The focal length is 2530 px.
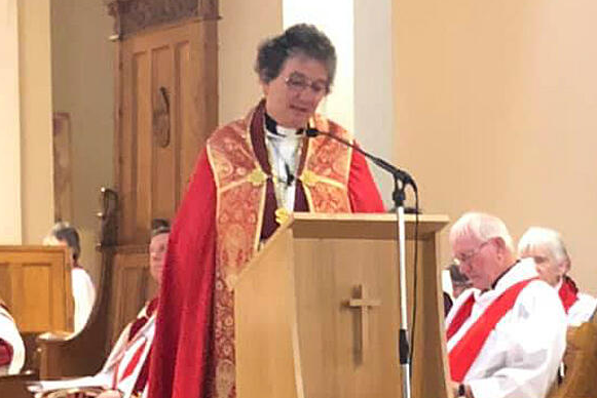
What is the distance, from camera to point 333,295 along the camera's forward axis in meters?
6.15

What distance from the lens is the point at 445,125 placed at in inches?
668

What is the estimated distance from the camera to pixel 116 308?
12693mm

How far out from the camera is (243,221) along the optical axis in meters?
7.53

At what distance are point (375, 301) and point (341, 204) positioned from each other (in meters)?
1.49

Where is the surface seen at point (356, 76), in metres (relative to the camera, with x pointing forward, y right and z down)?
(10.57, 0.24, -0.51)

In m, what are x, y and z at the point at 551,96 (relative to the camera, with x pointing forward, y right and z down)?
(15.52, 1.55, -0.63)

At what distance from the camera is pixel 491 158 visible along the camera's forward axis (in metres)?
16.4

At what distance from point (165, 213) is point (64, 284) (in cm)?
162

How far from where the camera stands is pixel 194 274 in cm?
753

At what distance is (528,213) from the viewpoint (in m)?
15.7

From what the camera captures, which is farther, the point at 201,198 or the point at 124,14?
the point at 124,14

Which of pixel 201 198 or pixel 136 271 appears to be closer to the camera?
pixel 201 198

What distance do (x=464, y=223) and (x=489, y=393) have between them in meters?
0.81

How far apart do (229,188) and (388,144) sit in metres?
3.27

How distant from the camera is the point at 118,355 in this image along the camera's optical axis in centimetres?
1140

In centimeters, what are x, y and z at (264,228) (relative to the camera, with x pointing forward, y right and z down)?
(761, -10, 9)

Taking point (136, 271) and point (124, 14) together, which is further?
point (124, 14)

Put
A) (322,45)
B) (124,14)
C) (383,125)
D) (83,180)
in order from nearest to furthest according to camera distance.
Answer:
(322,45) → (383,125) → (124,14) → (83,180)

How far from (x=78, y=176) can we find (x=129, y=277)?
12380 millimetres

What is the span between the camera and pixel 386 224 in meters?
6.27

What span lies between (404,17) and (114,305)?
499 cm

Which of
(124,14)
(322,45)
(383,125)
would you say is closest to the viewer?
(322,45)
